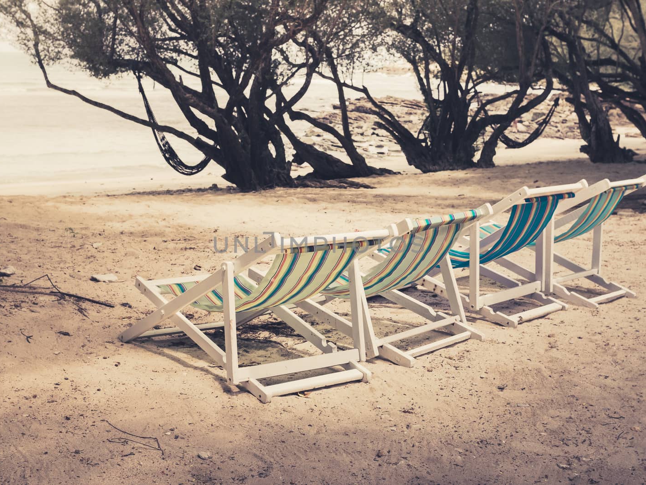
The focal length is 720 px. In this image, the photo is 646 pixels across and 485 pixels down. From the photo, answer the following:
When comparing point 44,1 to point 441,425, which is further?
point 44,1

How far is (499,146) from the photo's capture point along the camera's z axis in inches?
905

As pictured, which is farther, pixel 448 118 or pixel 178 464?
pixel 448 118

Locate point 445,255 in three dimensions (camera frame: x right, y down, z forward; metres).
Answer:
(0.71, 0.07, 4.18)

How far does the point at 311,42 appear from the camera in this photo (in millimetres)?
13397

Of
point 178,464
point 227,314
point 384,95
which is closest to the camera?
point 178,464

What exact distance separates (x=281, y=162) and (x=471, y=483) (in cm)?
967

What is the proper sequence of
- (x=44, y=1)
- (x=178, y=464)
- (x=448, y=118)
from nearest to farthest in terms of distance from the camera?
(x=178, y=464) → (x=44, y=1) → (x=448, y=118)

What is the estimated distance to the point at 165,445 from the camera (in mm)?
2903

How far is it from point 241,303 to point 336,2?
956 cm

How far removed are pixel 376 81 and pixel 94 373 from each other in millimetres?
62662

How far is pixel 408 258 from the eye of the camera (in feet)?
12.7

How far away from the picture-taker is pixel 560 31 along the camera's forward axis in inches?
550

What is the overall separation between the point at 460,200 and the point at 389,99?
960 inches

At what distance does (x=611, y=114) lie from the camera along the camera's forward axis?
93.3 feet

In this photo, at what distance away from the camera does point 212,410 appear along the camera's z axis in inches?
127

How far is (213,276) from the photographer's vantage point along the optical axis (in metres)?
3.43

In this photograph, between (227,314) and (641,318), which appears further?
(641,318)

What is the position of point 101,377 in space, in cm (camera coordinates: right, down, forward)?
(-109, 67, 352)

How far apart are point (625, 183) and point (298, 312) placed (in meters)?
2.46

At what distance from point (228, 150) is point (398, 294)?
743 cm

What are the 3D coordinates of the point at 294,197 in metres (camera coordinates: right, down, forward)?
(-0.39, -0.62, 9.97)

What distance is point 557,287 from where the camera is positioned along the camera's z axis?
5139 mm
